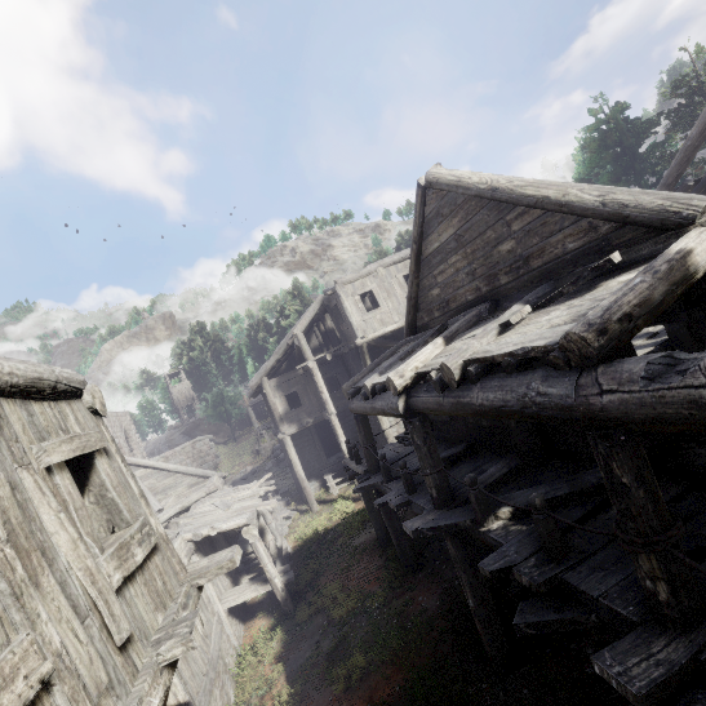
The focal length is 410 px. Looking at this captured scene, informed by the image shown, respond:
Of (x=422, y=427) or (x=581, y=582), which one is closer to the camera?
(x=581, y=582)

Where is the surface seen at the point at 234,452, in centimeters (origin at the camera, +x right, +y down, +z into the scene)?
(-1301, 1084, 4412)

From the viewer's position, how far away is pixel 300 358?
2259 centimetres

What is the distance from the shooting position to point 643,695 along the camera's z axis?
3.28 metres

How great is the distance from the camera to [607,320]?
397cm

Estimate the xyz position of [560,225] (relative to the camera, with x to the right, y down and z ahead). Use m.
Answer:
(3.04, -1.87, 6.30)

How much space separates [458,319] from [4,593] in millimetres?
8426

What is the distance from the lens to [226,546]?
59.2ft

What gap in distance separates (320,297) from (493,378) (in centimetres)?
1657

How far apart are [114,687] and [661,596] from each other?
4.53 metres

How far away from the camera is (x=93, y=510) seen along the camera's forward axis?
426 centimetres

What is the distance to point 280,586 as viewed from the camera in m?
14.3

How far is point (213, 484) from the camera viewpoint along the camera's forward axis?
18.3m

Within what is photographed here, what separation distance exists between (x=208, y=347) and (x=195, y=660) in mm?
67189

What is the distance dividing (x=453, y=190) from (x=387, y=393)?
424cm

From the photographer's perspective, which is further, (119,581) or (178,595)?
(178,595)

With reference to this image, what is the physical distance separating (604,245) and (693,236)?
1.34 metres

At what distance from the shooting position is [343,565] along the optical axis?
598 inches

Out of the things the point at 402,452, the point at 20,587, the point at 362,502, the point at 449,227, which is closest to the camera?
the point at 20,587

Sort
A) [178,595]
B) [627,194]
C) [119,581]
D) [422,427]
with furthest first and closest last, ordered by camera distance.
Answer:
[422,427], [627,194], [178,595], [119,581]

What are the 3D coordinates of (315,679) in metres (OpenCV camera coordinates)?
(-0.99, 8.53, 10.52)

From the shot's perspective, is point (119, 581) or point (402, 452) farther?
point (402, 452)

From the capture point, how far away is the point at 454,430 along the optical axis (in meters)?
11.2
